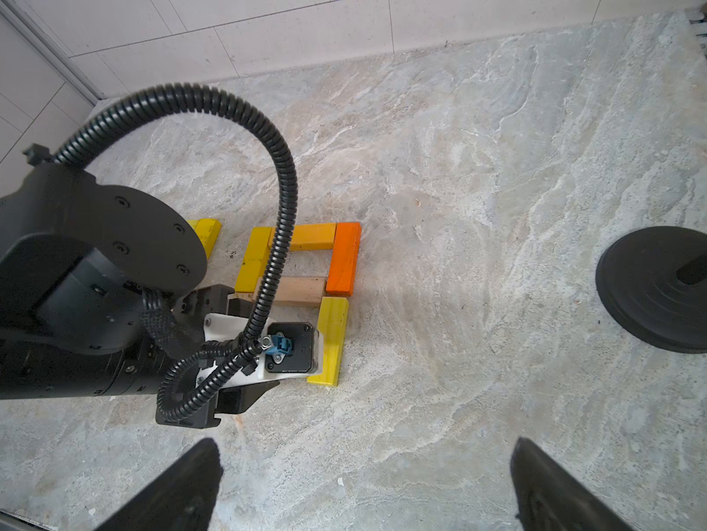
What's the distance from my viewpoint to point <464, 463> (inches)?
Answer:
approximately 9.8 inches
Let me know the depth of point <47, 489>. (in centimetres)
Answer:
approximately 32.9 centimetres
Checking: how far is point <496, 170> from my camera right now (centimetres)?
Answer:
approximately 37.3 centimetres
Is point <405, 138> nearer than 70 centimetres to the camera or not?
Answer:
yes
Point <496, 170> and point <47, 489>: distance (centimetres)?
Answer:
approximately 62.8 centimetres
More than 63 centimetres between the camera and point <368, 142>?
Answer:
no
